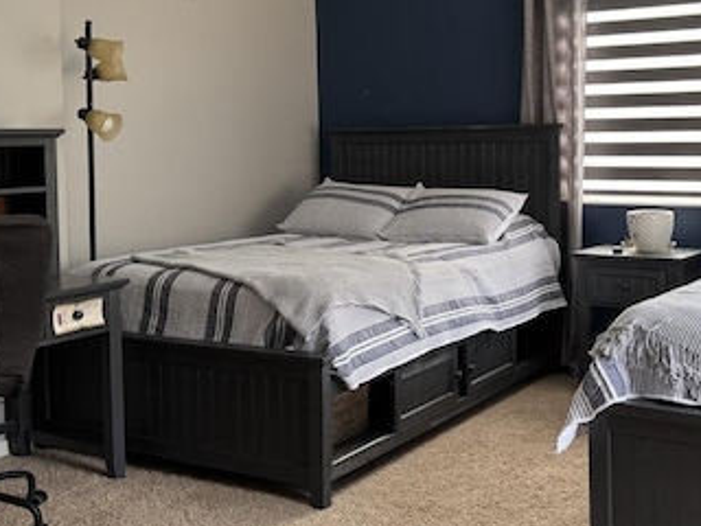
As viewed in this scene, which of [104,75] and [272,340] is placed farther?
[104,75]

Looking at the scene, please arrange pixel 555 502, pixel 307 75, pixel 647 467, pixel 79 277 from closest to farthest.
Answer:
pixel 647 467 → pixel 555 502 → pixel 79 277 → pixel 307 75

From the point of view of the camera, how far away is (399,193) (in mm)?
5174

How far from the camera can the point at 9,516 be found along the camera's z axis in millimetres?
3642

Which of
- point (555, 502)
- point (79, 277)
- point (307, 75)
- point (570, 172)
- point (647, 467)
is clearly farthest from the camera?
point (307, 75)

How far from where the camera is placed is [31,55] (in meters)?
4.21

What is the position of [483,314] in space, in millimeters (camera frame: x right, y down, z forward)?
(577, 223, 4312)

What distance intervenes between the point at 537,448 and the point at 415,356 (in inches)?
25.3

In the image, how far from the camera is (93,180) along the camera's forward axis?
180 inches

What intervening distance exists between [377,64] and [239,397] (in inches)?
106

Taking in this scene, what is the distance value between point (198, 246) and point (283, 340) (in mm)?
1344

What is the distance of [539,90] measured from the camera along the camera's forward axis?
16.8 feet

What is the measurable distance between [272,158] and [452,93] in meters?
1.09

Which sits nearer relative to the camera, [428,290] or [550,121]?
[428,290]

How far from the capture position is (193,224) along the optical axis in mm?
5257

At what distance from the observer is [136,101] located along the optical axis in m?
4.89

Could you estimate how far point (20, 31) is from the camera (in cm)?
416

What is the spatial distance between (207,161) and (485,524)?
8.94 ft

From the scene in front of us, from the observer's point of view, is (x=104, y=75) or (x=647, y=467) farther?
(x=104, y=75)

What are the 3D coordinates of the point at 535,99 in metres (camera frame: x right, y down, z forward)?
(0.97, -0.86, 5.12)

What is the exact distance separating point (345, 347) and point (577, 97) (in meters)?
2.19

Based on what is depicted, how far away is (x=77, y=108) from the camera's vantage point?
4.60 meters

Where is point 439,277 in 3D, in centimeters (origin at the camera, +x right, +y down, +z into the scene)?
(37, 6, 409)
